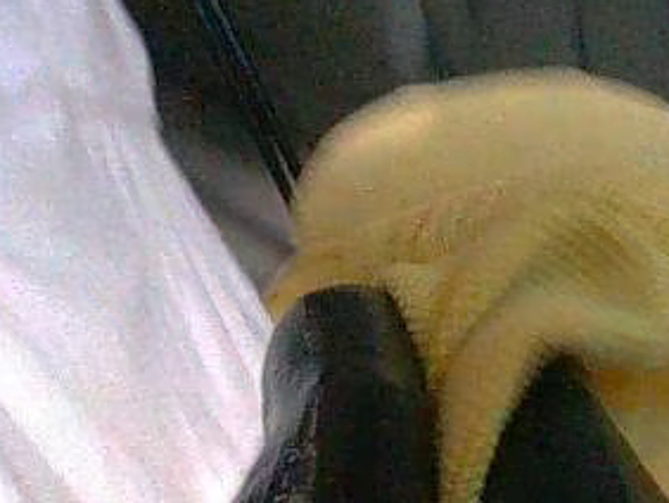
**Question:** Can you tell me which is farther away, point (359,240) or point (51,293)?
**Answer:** point (51,293)

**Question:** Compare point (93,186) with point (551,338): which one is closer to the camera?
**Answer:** point (551,338)

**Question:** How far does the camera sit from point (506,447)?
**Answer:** 0.066 meters

